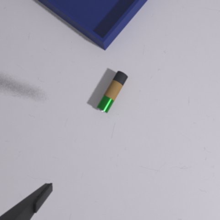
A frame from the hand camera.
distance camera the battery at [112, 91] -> The depth is 227 mm.
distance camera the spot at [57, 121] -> The depth is 241 mm.
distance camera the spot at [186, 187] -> The depth is 218 mm.
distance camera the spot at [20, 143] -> The depth is 241 mm.
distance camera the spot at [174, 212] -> The depth is 215 mm.
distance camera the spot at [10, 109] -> The depth is 248 mm.
